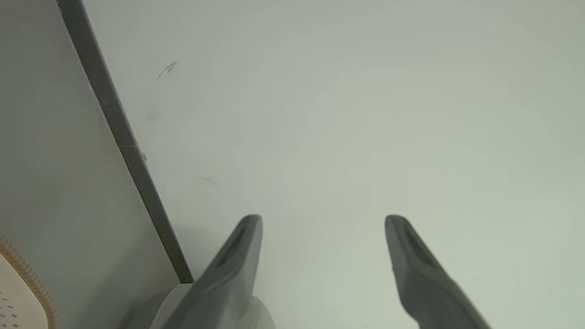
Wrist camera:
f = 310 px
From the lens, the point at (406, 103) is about 64.0 centimeters away.
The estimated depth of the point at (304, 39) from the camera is 62.0 centimeters.
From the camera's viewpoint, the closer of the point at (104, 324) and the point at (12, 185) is the point at (12, 185).
